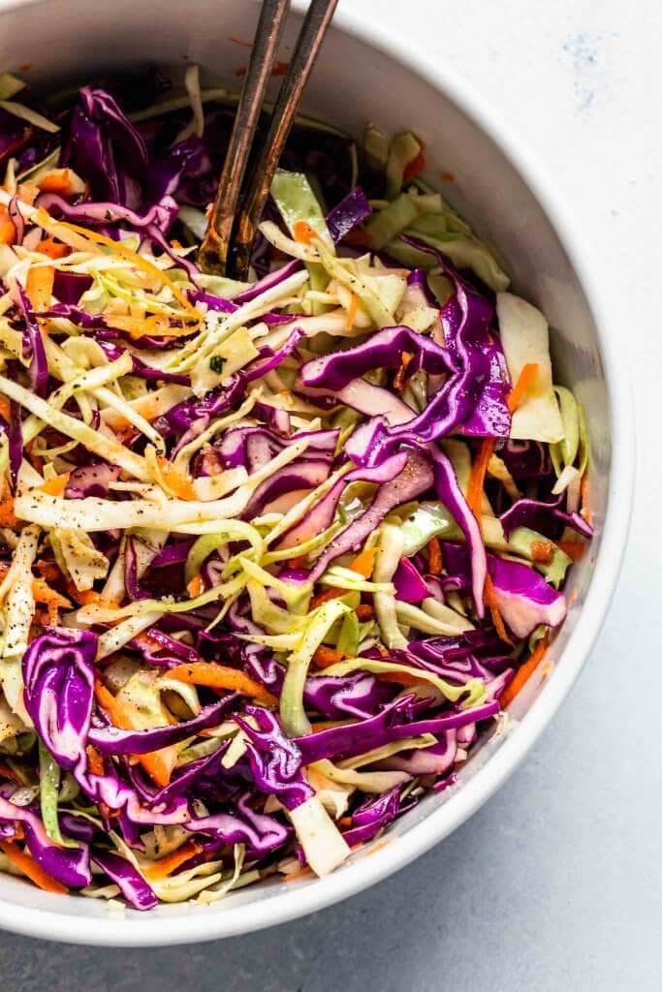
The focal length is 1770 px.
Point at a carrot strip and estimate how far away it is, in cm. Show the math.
Pixel: (221, 679)
Opposite edges: (171, 668), (277, 699)
Size in the image = sqrt((277 - 171)^2 + (699 - 668)^2) = 110 px
True size ≈ 2.9 cm
Distance from the camera = focal length * true size / size in the image = 1770 * 2.9 / 110 = 46.7 cm
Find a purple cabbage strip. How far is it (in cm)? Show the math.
Pixel: (385, 729)
Opposite edges: (299, 749), (498, 705)
Size in the image = sqrt((498 - 299)^2 + (749 - 705)^2) = 204 px
True size ≈ 5.4 cm
Distance from the camera = focal length * true size / size in the image = 1770 * 5.4 / 204 = 46.9 cm
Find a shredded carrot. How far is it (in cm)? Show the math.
Pixel: (138, 263)
Opposite edges: (45, 215), (200, 315)
Size in the image = sqrt((200 - 45)^2 + (315 - 215)^2) = 184 px
True size ≈ 5.0 cm
Distance from the camera = focal length * true size / size in the image = 1770 * 5.0 / 184 = 48.1 cm
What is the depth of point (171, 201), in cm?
50.0
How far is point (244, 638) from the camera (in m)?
0.468
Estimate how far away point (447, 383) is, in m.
0.480
